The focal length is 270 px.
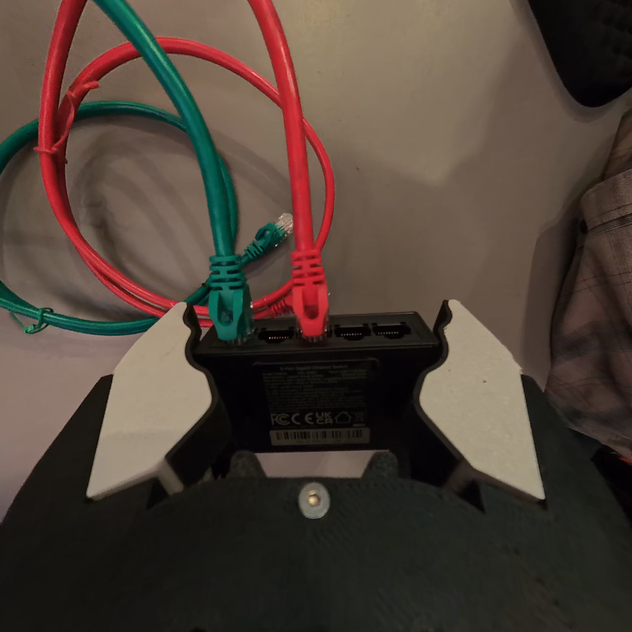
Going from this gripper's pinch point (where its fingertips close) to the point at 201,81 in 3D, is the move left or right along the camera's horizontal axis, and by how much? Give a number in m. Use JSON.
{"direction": "left", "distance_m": 0.071}

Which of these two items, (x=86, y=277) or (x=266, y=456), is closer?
(x=86, y=277)

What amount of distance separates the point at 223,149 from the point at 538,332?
332 mm

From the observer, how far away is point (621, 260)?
203mm

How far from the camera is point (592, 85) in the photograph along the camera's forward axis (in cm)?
21.7

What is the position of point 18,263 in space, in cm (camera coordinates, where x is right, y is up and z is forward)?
(-17.9, 3.1, 16.0)

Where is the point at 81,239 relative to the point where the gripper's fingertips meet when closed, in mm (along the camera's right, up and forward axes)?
(-131, 32, 5)

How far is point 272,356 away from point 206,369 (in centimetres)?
2.4

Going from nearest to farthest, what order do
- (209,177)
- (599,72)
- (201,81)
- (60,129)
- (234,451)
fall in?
(209,177) < (234,451) < (60,129) < (201,81) < (599,72)

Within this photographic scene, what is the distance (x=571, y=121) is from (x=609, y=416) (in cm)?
29.6

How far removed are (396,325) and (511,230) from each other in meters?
0.221

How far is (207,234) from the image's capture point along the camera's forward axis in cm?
18.2

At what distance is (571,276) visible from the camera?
10.00 inches

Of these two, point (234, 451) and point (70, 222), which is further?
point (70, 222)

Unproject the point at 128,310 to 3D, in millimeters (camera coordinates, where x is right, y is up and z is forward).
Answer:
(-126, 3, 179)

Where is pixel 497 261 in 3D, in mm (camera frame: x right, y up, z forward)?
(167, 50, 244)

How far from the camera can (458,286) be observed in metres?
0.239

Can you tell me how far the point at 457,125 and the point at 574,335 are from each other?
0.730 ft

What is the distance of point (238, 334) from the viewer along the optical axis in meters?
0.090

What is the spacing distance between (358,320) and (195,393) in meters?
0.061

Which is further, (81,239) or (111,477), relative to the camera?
(81,239)

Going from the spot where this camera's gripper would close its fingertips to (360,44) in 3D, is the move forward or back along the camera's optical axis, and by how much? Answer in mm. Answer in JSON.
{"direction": "forward", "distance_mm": 39}

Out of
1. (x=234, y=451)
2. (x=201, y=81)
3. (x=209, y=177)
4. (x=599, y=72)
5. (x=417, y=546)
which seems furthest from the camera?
(x=599, y=72)

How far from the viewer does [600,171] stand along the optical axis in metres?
0.252

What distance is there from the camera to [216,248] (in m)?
0.087

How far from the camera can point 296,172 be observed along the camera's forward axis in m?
0.081

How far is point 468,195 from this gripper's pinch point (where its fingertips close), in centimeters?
17.8
